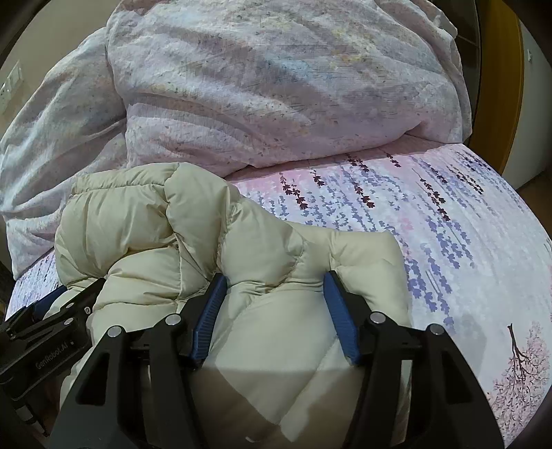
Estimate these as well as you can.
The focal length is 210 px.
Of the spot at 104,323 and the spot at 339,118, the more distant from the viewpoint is the spot at 339,118.
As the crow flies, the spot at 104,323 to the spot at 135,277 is 3.3 centimeters.
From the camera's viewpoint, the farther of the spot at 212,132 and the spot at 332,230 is the spot at 212,132.
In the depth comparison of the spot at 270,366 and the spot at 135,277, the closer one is the spot at 270,366.
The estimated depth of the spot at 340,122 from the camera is 21.9 centimeters.
